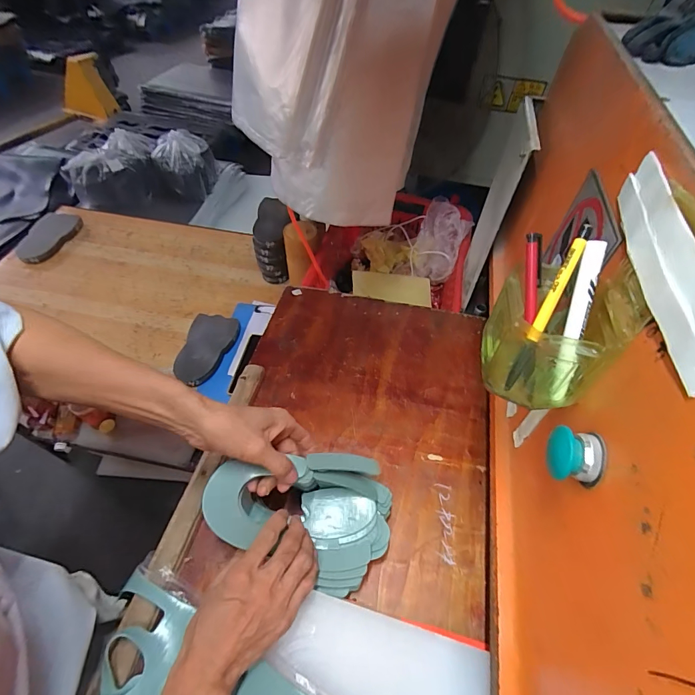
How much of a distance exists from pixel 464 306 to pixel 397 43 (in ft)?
1.53

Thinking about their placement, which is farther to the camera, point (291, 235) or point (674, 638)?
point (291, 235)

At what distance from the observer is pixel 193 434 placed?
1.247ft

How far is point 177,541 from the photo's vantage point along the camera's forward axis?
451 mm

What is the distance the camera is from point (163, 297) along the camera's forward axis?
3.324 feet

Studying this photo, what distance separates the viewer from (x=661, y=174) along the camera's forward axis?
0.26 meters

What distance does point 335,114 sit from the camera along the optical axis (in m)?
0.43

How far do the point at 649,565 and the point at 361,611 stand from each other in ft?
0.96

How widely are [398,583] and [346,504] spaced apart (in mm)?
113

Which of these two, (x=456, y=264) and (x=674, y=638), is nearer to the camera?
(x=674, y=638)

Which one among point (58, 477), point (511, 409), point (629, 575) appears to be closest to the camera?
point (629, 575)

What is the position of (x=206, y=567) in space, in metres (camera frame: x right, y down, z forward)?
(-0.167, 0.262, 0.451)

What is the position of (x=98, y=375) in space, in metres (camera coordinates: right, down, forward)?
(-0.240, 0.027, 0.367)

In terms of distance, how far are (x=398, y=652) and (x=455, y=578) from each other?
11.7cm

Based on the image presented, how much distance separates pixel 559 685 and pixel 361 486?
0.25 meters

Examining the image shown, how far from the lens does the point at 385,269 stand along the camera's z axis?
101.5 cm

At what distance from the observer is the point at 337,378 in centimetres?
62.6

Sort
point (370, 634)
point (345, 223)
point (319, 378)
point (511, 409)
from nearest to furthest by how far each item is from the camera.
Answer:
point (370, 634) → point (511, 409) → point (345, 223) → point (319, 378)

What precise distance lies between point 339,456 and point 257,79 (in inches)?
17.10

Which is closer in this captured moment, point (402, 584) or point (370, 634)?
point (370, 634)

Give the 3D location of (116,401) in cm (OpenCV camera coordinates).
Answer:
(-22.8, 5.4, 37.6)

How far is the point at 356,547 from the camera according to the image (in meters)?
0.43

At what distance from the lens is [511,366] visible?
0.995 feet
